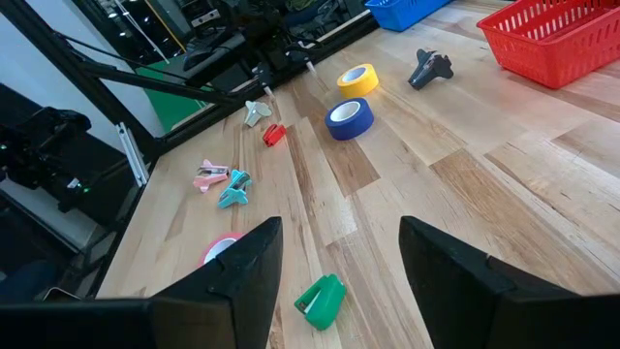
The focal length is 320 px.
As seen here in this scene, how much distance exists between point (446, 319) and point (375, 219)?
21.2cm

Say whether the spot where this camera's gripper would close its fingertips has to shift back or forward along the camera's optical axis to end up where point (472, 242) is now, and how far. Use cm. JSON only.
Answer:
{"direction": "forward", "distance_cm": 11.6}

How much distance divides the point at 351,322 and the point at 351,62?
50.6 cm

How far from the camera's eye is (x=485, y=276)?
6.4 cm

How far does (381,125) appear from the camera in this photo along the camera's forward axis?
0.398 metres

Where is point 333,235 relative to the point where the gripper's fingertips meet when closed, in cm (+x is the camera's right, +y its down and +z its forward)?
(0.9, 3.8, 18.9)

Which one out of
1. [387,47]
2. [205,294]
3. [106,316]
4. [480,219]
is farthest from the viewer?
[387,47]

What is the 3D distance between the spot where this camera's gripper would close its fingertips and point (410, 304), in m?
0.138

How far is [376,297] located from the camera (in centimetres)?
22.9

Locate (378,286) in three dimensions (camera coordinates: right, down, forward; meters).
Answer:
(0.049, 0.083, 0.235)

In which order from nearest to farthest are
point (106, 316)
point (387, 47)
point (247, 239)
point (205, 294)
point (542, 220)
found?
point (106, 316) < point (205, 294) < point (247, 239) < point (542, 220) < point (387, 47)

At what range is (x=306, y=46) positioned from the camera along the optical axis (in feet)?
2.420

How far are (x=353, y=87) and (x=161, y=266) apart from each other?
36.5 cm

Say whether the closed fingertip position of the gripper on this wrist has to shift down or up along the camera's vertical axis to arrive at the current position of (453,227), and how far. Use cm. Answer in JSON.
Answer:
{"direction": "down", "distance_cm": 2.2}

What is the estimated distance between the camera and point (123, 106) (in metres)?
0.681

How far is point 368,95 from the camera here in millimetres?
474

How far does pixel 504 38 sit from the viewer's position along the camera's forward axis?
32.4cm

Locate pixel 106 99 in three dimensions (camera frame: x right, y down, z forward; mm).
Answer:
(-431, -158, 646)

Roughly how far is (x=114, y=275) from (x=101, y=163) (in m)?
0.461

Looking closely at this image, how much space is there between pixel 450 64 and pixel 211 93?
0.510 meters

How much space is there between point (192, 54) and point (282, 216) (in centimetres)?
95.7

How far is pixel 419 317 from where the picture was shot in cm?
20.5

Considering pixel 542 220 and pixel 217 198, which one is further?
pixel 217 198

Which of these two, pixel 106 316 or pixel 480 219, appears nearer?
pixel 106 316

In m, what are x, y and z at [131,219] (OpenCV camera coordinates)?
(-0.324, 0.078, 0.554)

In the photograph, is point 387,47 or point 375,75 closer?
point 375,75

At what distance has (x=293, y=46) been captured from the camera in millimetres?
693
